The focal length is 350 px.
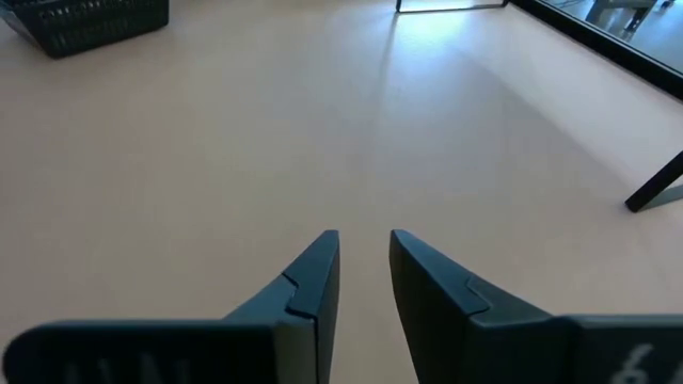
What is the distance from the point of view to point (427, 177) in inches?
10.79

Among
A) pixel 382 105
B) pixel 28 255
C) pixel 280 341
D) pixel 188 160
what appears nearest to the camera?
pixel 280 341

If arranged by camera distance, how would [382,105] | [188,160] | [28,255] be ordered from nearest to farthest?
[28,255] < [188,160] < [382,105]

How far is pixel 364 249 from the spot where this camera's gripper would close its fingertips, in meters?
0.116

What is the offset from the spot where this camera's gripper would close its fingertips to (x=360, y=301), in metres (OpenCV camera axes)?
(0.001, 0.044, 0.090)

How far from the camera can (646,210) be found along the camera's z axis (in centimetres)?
26.7

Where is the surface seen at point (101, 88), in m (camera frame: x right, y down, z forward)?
(-0.225, -0.099, 0.325)

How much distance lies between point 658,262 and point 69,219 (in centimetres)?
39.2

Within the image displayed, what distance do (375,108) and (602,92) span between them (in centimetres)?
27.5

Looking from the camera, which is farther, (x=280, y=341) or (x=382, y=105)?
(x=382, y=105)

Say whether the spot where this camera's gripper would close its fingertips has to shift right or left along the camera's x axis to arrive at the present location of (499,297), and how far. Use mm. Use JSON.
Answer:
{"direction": "right", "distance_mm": 20}

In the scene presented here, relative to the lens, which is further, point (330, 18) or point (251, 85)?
point (330, 18)

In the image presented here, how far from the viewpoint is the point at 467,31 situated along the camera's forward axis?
0.482m

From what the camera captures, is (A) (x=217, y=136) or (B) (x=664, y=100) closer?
(A) (x=217, y=136)

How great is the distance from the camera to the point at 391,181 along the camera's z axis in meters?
0.268

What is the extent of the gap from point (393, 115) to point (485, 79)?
141mm

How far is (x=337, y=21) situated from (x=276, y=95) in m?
0.200

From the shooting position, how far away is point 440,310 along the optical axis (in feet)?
0.232

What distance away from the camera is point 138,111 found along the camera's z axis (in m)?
0.304

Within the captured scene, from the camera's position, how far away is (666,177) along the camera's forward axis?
0.781 ft

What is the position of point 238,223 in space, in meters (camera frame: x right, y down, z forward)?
(-0.067, 0.020, 0.230)

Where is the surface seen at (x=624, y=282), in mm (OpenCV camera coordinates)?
(183, 57, 221)

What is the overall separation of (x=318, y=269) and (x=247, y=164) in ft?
0.676

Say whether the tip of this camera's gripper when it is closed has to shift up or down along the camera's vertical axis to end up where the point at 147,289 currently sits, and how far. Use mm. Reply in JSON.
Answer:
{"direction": "down", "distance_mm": 36}

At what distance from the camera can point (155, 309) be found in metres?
0.187

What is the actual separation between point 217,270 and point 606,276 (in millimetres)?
246

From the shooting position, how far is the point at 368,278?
0.210 meters
